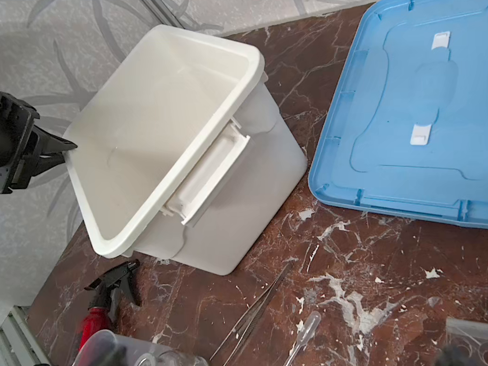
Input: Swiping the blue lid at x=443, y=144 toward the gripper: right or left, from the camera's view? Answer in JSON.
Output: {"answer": "left"}
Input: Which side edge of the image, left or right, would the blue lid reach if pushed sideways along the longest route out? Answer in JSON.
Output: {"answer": "left"}
